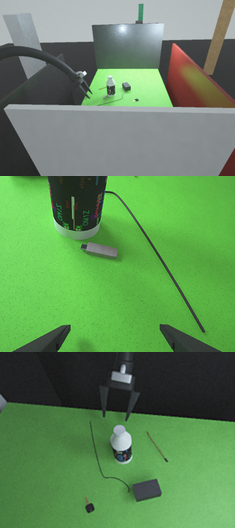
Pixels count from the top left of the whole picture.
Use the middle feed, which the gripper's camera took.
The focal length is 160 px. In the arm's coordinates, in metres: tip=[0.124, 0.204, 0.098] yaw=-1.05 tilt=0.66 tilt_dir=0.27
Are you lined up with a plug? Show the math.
Plug: pixel (100, 250)
Going straight down, the gripper lands at: (111, 331)
Error right in the picture: about -0.016 m
Error up in the picture: about 0.087 m
Picture right, in the arm's axes = (cos(yaw), sin(yaw)) = (cos(-1.05), sin(-1.05)) = (0.498, -0.867)
Picture up, in the arm's axes = (-sin(yaw), cos(yaw)) = (0.867, 0.498)
Move = error right * picture right + error up * picture up = -0.016 * (0.498, -0.867) + 0.087 * (0.867, 0.498) = (0.067, 0.057) m
Goal = tip + move = (0.124, 0.204) + (0.067, 0.057) = (0.191, 0.261) m
Distance to move = sqrt(0.067^2 + 0.057^2) = 0.088 m
Lined up (within 0.02 m)? 0.088 >= 0.02, so no
